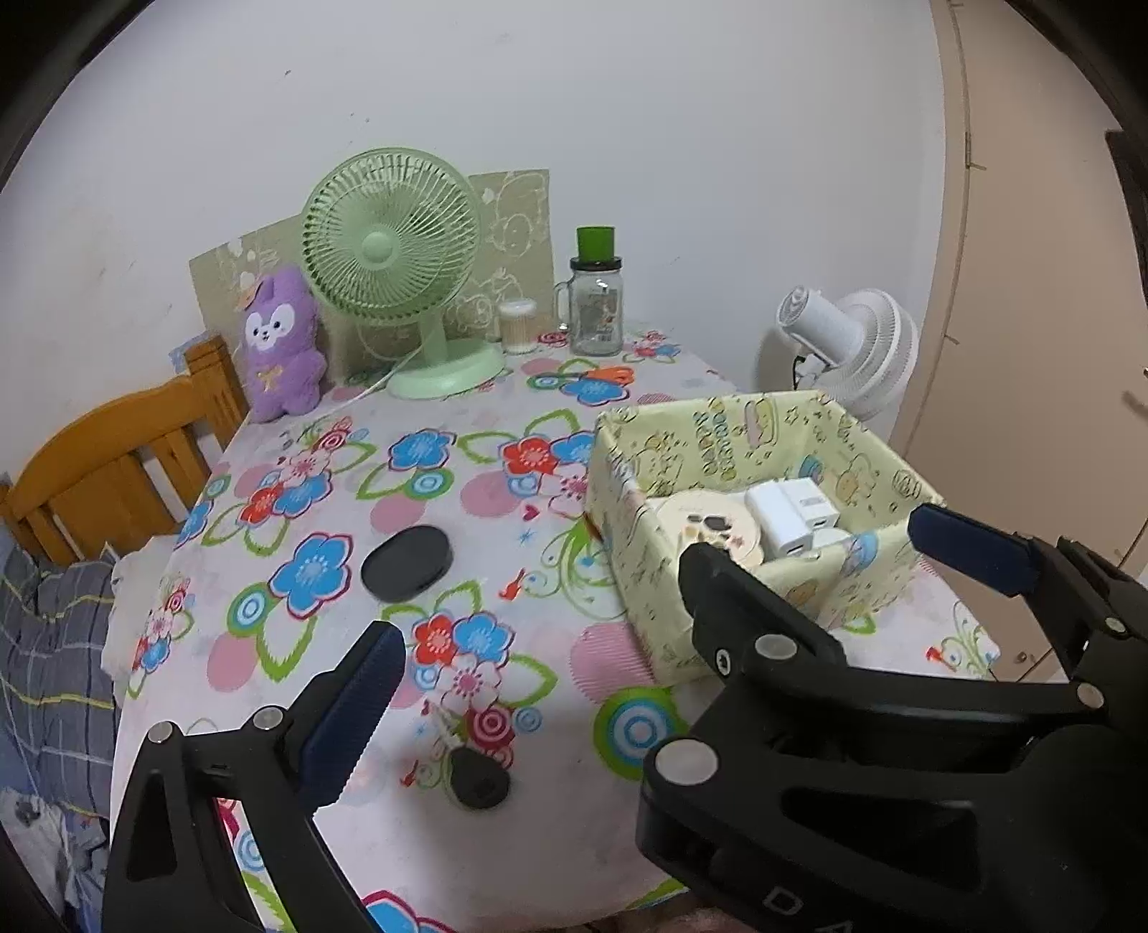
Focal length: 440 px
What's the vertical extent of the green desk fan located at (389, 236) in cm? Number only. 30.4
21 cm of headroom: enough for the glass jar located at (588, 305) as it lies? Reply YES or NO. YES
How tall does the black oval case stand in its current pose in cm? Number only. 1.9
